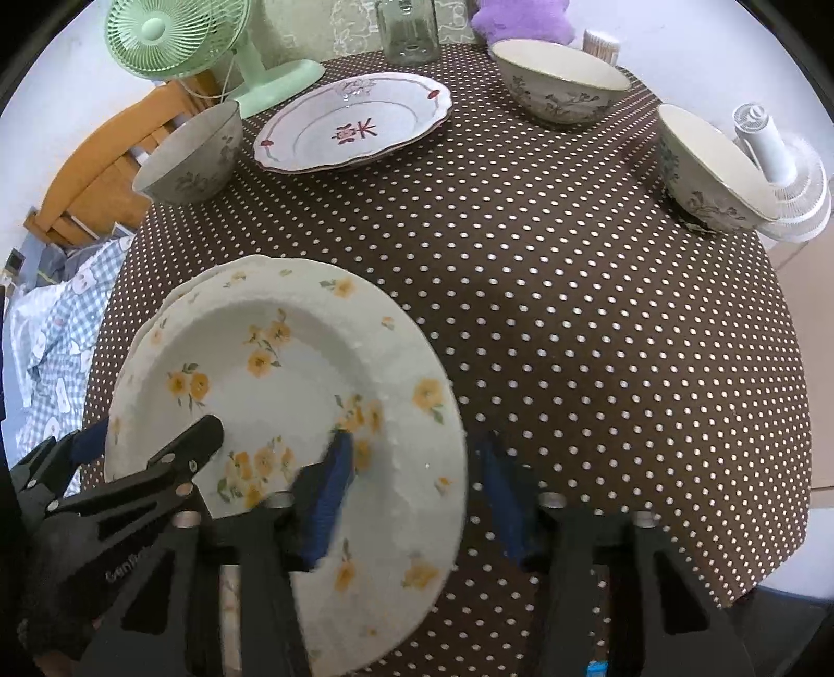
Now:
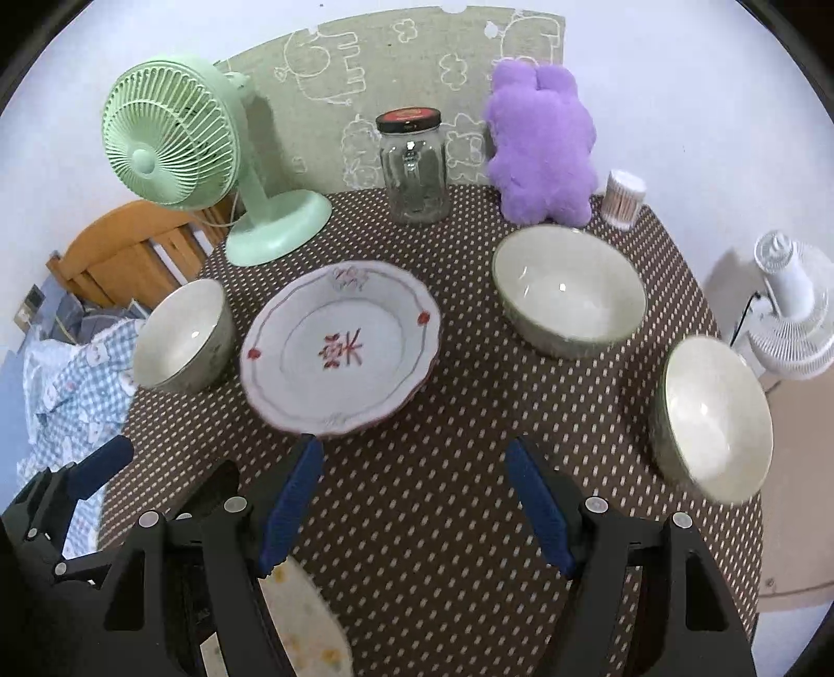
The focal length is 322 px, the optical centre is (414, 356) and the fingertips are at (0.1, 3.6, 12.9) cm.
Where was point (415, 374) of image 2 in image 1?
[433, 117]
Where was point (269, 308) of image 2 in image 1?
[279, 115]
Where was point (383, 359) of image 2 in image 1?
[397, 128]
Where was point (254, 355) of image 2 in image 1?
[266, 144]
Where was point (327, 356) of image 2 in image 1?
[340, 137]
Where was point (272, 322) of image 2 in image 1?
[283, 124]
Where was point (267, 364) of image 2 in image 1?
[280, 149]
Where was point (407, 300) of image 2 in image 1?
[416, 89]
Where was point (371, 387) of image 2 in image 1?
[389, 144]
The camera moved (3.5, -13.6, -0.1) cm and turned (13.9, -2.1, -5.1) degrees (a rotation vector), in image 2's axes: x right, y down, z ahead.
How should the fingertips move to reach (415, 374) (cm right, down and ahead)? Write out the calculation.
Match in image 1: (433, 117)
Lens distortion: too large to triangulate
Depth ~ 22.5 cm
Right of the camera = (x - centre x) * depth / focal length = (415 - 414) * 22.5 / 322 = 0.1 cm
Down from the camera = (y - centre y) * depth / focal length = (374 - 356) * 22.5 / 322 = 1.3 cm
From the fingertips = (right, down, depth) - fingertips = (0.1, 1.3, 22.5) - (0.1, 3.6, 12.9) = (0.0, -2.3, 9.6) cm
Would the fingertips close on that exact spot? no
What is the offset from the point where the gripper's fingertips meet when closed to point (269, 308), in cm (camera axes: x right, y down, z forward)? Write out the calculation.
Match in image 1: (279, 115)
Lens distortion: too large to triangulate
Depth ~ 28.0 cm
Right of the camera ~ -13.7 cm
Down from the camera ~ -4.6 cm
From the fingertips = (right, down, depth) - fingertips = (-13.7, -4.6, 28.0) - (0.1, 3.6, 12.9) = (-13.8, -8.2, 15.1) cm
Would the fingertips close on that exact spot? no
